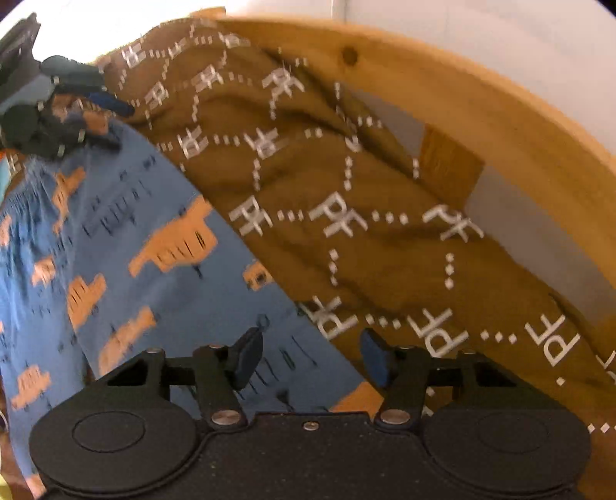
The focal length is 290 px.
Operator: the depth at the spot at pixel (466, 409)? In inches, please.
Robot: 2.1 in.
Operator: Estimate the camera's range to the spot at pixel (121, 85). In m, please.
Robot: 0.242 m.
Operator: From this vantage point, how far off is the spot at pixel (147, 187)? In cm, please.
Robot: 22.0 cm.
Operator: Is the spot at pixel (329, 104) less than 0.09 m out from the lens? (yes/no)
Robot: No.
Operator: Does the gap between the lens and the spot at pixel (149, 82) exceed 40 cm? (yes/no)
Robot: No.
